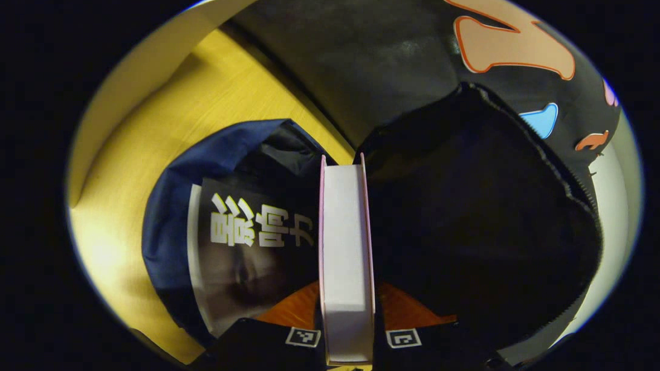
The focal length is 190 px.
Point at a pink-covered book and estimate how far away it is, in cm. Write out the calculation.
Location: (343, 241)
Opposite edges: (318, 265), (371, 262)
Apparent span = sqrt((371 - 318)**2 + (265 - 262)**2) = 53 px
True span ~ 3.3 cm
Distance = focal length * true span / apparent span = 190 * 3.3 / 53 = 11.8 cm
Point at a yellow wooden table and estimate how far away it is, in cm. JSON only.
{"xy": [232, 95], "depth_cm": 20.0}
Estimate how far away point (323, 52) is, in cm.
22.3
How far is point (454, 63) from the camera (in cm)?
20.7
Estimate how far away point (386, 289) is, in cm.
12.3
